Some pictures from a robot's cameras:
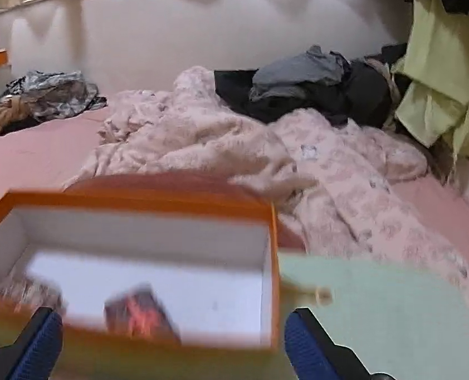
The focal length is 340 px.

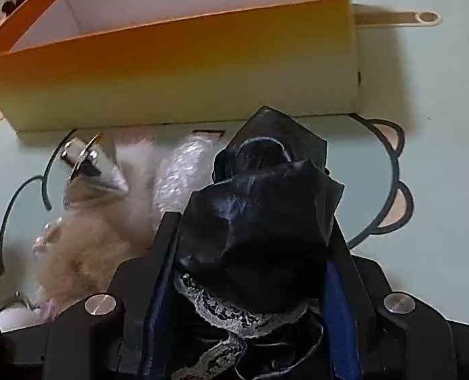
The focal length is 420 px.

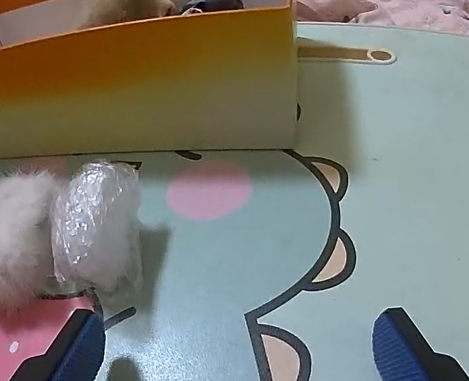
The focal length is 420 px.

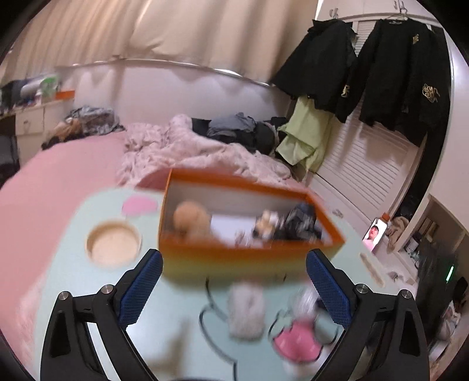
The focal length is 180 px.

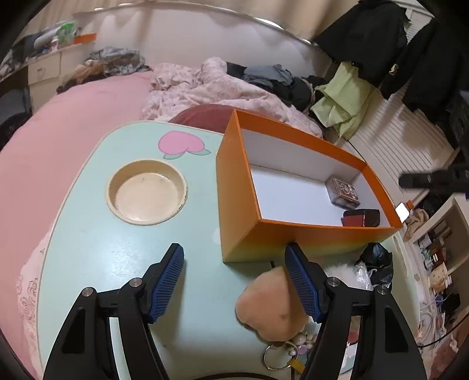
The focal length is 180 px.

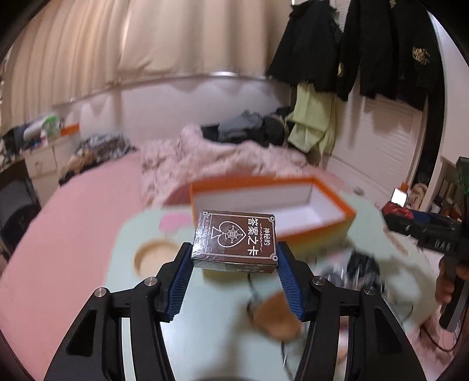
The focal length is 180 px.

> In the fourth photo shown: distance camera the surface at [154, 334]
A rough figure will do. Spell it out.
twelve centimetres
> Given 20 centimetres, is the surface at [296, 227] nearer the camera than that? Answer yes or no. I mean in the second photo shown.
yes
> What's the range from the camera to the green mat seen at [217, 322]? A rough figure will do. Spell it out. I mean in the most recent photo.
sixteen centimetres
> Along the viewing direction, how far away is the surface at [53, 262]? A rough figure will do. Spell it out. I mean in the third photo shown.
thirteen centimetres
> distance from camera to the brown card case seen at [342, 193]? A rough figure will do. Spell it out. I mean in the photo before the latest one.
twenty-three centimetres
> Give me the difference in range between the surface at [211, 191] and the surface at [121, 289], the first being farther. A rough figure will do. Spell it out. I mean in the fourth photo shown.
twenty-one centimetres
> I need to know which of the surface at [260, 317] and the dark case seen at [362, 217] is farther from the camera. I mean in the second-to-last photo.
the dark case seen at [362, 217]
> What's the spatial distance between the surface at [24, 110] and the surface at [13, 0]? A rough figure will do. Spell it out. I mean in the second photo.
one hundred thirty-two centimetres
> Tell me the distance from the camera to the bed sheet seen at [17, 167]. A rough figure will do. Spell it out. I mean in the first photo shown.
ninety centimetres
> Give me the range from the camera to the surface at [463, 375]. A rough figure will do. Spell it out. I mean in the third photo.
seven centimetres
